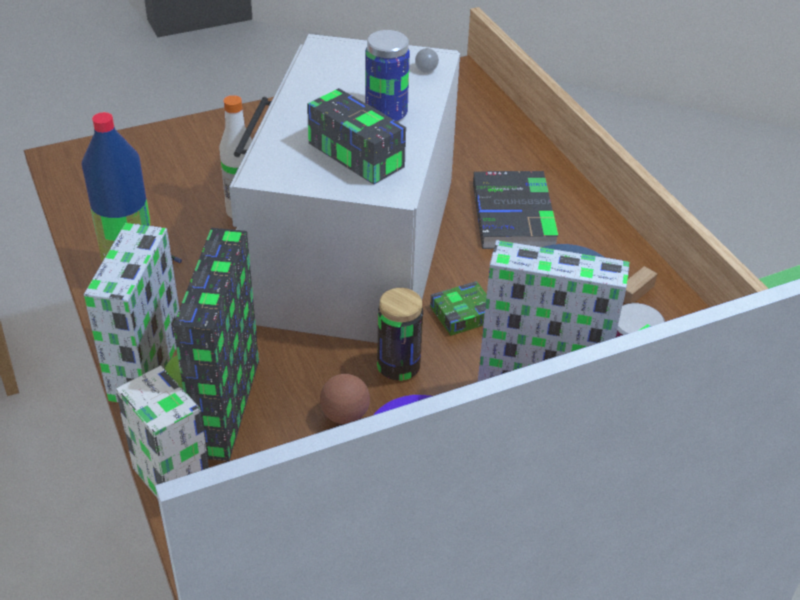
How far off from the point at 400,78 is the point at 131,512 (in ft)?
4.71

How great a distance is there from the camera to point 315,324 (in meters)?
1.73

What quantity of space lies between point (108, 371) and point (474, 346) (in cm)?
56.2

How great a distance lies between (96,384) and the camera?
2.92 metres

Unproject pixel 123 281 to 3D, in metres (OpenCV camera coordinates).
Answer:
(-0.381, -0.025, 1.501)

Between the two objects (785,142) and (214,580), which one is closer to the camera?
(214,580)

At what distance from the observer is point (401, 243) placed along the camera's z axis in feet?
5.20

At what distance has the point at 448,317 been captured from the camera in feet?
5.70

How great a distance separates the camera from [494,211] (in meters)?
1.94

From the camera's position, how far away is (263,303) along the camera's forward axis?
1.72 m

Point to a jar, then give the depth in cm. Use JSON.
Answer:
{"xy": [387, 73], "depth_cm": 163.5}

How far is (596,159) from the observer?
6.632ft

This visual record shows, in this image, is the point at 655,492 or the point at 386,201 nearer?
the point at 655,492

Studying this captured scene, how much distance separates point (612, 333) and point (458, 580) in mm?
403

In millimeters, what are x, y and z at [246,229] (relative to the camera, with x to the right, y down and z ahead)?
(-228, -105, 1621)

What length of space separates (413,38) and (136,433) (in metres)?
3.04

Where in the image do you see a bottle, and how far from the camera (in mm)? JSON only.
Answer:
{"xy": [113, 183], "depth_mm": 1657}

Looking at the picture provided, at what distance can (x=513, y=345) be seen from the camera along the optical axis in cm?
154.4

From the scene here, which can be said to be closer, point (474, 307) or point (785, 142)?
point (474, 307)
